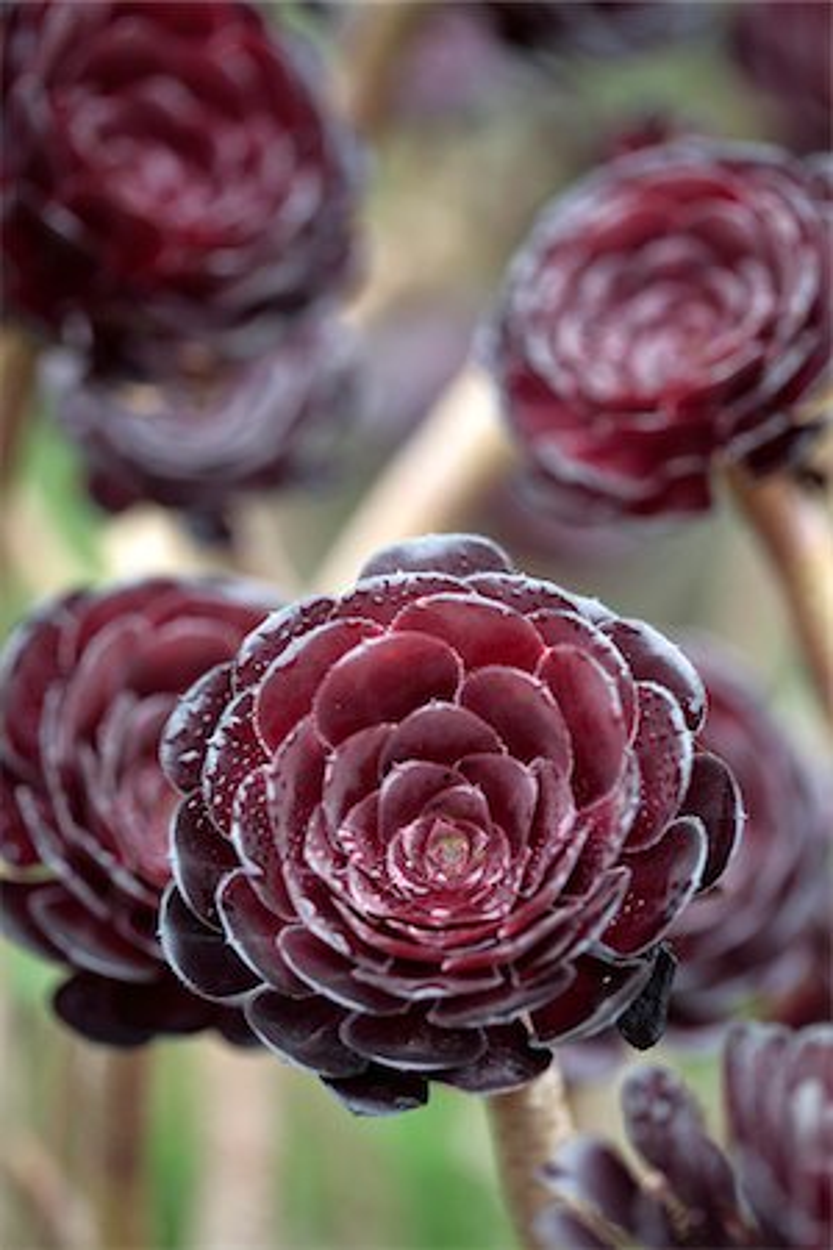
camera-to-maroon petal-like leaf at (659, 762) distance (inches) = 36.0
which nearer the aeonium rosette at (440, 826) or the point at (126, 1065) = aeonium rosette at (440, 826)
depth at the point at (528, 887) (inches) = 35.6
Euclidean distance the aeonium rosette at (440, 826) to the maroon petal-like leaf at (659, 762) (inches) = 2.3
